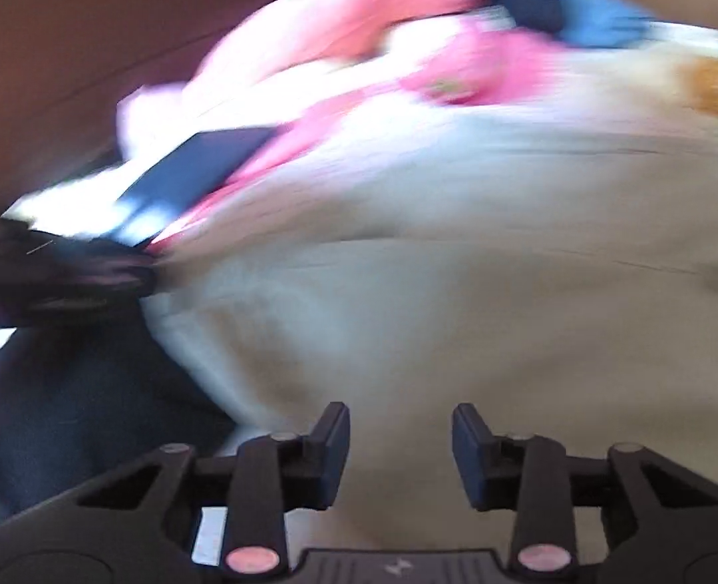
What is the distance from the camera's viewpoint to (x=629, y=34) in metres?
0.69

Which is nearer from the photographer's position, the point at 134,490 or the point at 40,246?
the point at 134,490

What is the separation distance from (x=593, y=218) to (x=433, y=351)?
0.16 meters

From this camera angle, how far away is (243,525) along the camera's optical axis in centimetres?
6.4

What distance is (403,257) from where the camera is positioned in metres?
0.31

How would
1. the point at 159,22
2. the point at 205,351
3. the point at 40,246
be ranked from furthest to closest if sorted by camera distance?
the point at 159,22, the point at 205,351, the point at 40,246

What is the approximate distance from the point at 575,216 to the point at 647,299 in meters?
0.10

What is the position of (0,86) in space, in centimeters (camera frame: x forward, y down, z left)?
(53.1, -29.4, 52.5)

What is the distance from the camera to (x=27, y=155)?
23.07 inches

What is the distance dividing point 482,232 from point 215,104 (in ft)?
1.50

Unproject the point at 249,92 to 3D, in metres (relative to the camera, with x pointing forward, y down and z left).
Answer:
(0.614, -0.264, 0.149)

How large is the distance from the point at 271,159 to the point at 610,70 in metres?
0.51

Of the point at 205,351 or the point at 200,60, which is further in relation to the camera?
the point at 200,60

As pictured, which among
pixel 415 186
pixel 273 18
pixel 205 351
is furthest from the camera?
pixel 273 18

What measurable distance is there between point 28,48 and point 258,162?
1.480ft

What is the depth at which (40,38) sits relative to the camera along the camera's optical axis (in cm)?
55.5

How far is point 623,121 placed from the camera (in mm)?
422

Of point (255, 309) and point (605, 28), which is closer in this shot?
point (255, 309)

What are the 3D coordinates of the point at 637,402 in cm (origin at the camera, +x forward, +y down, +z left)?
(19.2, 5.0, -12.3)

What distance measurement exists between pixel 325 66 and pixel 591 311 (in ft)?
1.88

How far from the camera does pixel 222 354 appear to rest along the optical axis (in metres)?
0.27

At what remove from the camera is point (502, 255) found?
0.30 meters

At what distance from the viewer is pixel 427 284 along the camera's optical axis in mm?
294
